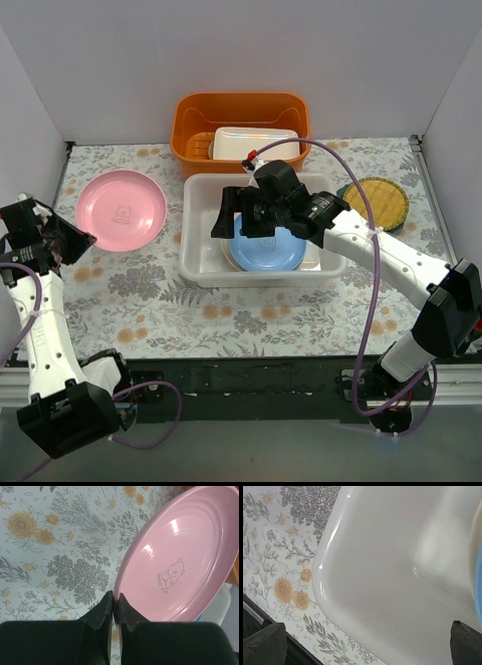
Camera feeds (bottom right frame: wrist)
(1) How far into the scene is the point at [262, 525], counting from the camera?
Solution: 20.1 inches
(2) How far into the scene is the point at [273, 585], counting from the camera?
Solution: 19.9 inches
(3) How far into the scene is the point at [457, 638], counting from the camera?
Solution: 5.4 inches
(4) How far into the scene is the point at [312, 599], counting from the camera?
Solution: 18.2 inches
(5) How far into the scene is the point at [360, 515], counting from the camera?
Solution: 10.5 inches
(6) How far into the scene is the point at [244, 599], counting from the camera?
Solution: 21.8 inches
